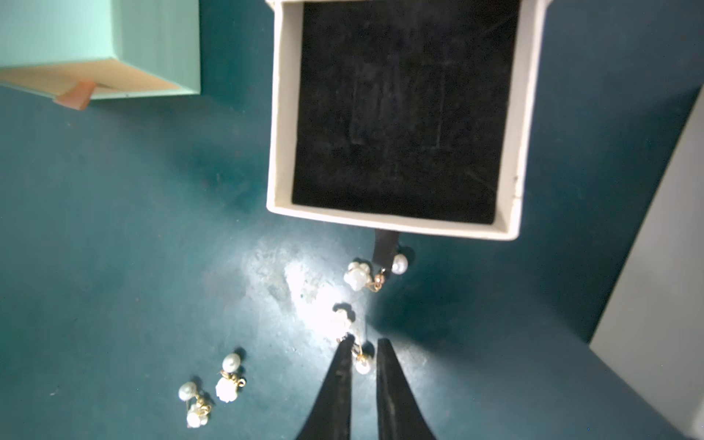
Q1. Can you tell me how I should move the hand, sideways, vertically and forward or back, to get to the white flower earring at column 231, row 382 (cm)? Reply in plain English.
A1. The arm brings its fingertips to the white flower earring at column 231, row 382 by translating the gripper 6.6 cm to the left, 4.4 cm down and 1.7 cm forward.

